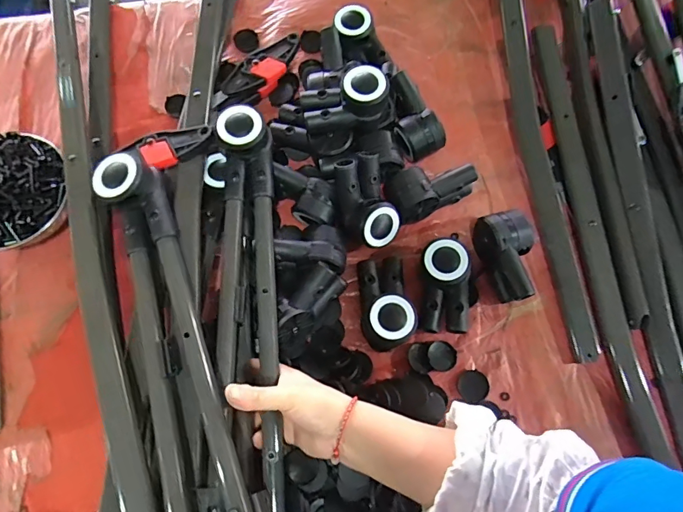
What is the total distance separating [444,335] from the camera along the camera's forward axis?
510 millimetres

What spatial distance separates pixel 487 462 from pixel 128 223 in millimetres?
405

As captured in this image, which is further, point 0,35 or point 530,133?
point 0,35

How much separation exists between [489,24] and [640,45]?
0.20 m

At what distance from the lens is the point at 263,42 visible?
0.63m

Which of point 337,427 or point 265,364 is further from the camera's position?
point 265,364

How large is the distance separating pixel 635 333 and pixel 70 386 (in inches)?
25.89

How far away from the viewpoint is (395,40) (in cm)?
63.2

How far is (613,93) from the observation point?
53.8cm

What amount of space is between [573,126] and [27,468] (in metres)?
0.77

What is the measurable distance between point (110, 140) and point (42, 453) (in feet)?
1.25

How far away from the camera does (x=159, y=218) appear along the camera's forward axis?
17.35 inches

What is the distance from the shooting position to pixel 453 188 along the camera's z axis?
1.658 feet

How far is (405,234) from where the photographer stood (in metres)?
0.55

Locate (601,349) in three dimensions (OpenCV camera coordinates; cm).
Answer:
(30.2, 10.9, 49.7)

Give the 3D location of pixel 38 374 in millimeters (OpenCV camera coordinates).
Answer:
(-352, 138, 512)

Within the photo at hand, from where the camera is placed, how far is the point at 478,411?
0.40 meters

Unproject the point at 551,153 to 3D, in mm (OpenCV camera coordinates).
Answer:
(269, -132, 549)

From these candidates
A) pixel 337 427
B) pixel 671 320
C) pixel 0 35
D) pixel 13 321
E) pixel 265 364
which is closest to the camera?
pixel 337 427

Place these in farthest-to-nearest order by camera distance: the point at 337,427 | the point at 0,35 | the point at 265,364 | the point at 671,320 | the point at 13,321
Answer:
the point at 0,35
the point at 13,321
the point at 671,320
the point at 265,364
the point at 337,427

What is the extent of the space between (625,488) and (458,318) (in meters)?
0.22

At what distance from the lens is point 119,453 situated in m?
0.38

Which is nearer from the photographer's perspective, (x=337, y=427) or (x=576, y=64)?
(x=337, y=427)
